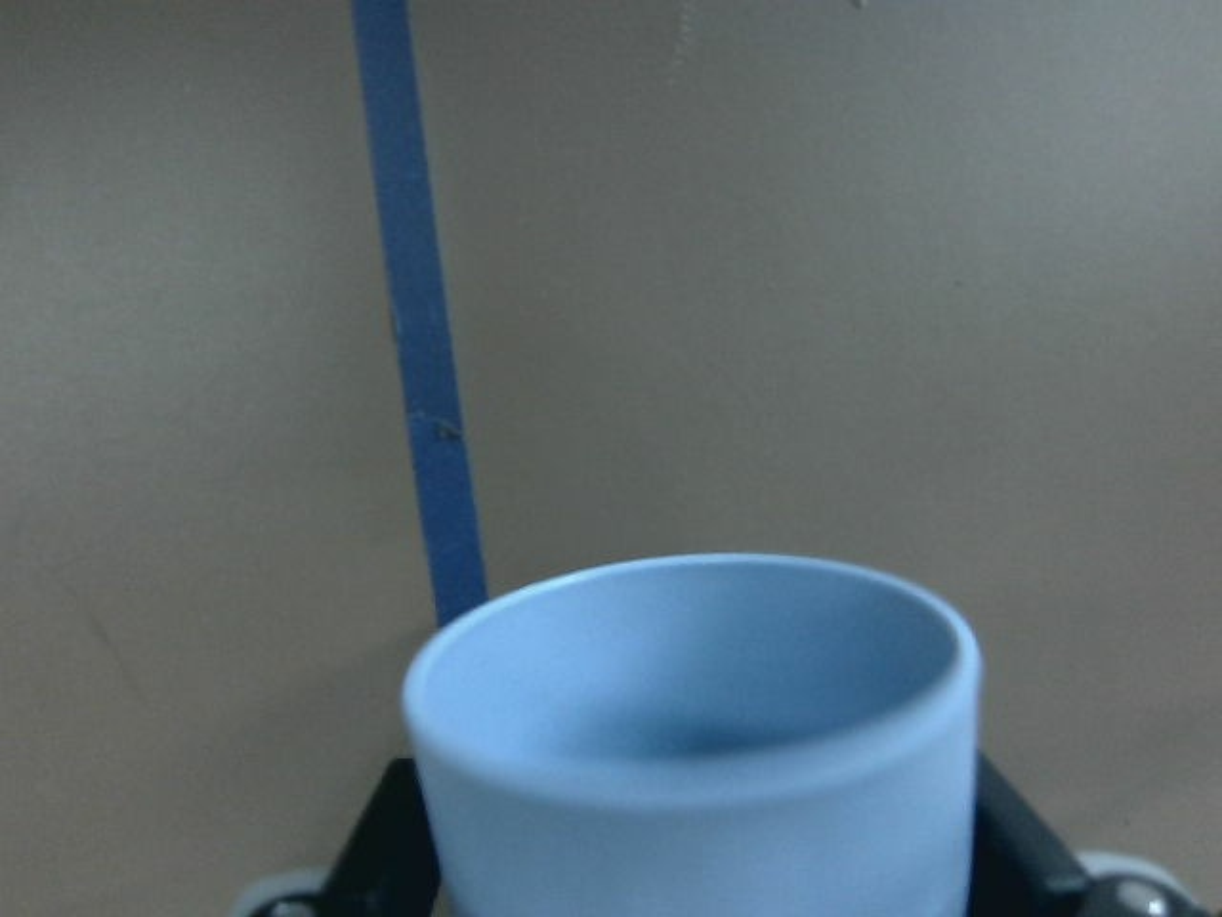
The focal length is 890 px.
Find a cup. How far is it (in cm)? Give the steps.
Location: (697, 734)
Edges: (411, 735), (974, 735)
Size in the image = 974 - 411 = 563 px
True size ≈ 9.5 cm
Distance = focal length × true size / size in the image = 890 × 9.5 / 563 = 15.0 cm
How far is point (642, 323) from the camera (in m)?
0.169
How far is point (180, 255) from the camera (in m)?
0.154
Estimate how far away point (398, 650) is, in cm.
16.3
